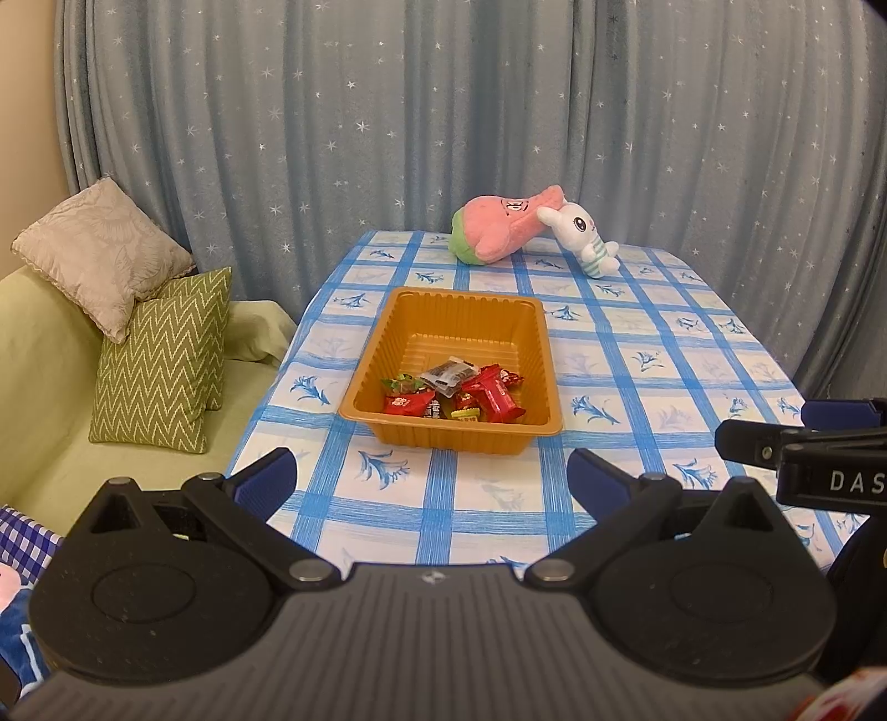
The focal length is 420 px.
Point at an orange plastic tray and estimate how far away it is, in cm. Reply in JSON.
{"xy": [460, 311], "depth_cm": 58.7}
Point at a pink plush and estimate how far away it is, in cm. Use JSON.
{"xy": [499, 230], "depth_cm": 74.1}
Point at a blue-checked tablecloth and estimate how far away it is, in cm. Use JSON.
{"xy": [638, 355], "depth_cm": 56.7}
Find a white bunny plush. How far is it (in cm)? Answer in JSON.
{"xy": [582, 239], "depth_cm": 72.2}
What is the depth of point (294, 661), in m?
0.04
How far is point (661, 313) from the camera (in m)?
0.67
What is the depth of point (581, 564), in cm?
6.0
